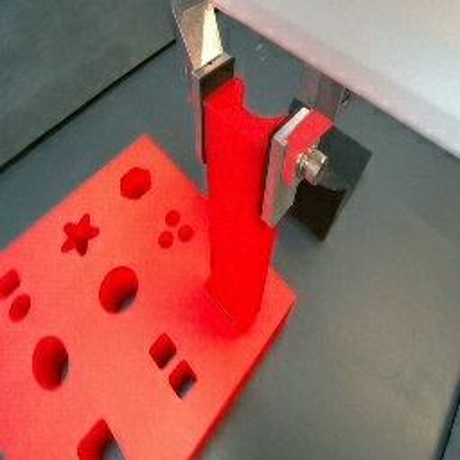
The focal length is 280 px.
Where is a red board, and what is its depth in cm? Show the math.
Location: (108, 360)
Edge pixels: (20, 237), (206, 437)
Size in the image = √((206 - 20)² + (437 - 237)²) = 273 px
Physical size ≈ 22.7 cm
Distance from the camera = focal length × physical size / size in the image = 280 × 22.7 / 273 = 23.3 cm
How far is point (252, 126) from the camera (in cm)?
11.7
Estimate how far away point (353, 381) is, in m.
0.269
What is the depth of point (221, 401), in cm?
21.8
